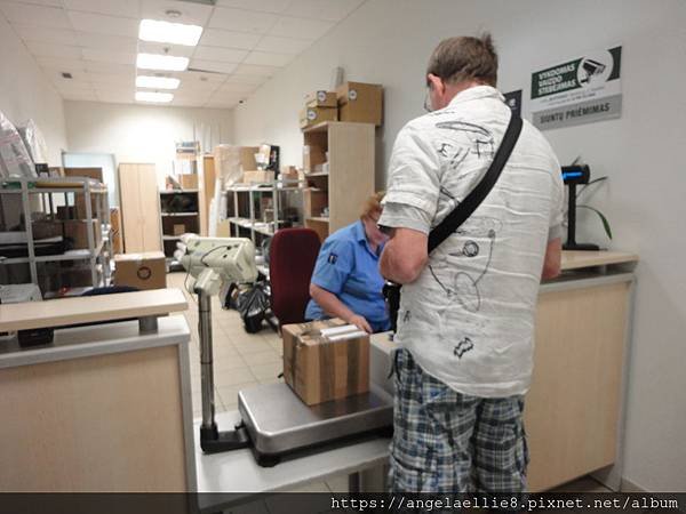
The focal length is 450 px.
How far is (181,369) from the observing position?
1.06 meters

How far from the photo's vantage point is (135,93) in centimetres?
746

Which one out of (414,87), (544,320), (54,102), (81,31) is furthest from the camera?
(54,102)

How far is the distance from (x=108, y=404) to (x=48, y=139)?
21.4 ft

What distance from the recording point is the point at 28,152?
3.71 meters

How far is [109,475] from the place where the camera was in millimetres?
1040

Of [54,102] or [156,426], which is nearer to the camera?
[156,426]

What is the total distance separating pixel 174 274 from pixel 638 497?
7.23 meters

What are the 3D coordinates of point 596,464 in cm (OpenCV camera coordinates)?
(114, 93, 203)

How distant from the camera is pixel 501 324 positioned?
1.05 metres

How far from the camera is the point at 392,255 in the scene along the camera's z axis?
3.40 feet

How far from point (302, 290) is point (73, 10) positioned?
3.50 meters

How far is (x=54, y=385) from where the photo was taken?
0.97m

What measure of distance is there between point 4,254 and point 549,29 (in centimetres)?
358

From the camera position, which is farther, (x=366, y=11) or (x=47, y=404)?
(x=366, y=11)

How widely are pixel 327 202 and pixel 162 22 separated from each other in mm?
2335

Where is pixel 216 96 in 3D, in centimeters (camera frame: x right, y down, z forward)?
(-219, -278, 784)

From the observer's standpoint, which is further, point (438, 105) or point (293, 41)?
point (293, 41)

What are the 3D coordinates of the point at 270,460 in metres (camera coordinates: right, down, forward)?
(-0.19, 0.55, 1.22)

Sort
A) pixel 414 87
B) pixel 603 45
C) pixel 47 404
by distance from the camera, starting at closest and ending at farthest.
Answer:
pixel 47 404
pixel 603 45
pixel 414 87

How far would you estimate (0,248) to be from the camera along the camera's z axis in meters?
3.01

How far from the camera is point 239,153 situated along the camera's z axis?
685cm

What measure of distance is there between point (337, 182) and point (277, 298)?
58.0 inches
